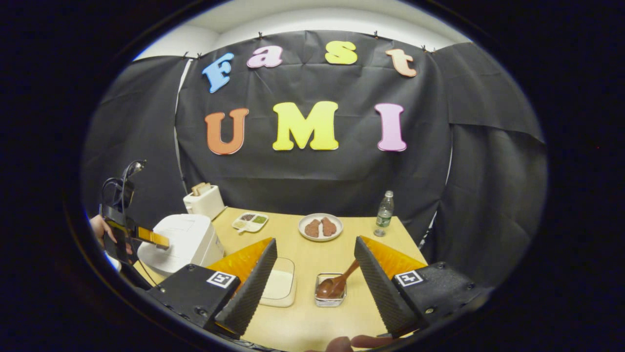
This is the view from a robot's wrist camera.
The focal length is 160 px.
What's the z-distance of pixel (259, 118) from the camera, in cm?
Roughly 77.2 centimeters.
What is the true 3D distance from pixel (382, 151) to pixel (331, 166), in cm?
approx 29.1 centimeters
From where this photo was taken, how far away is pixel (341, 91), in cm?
74.1 centimeters from the camera.
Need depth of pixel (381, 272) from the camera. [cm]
About 7.7 centimeters.
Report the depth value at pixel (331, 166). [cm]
About 82.4 centimeters.
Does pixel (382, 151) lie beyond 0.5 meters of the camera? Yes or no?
Yes
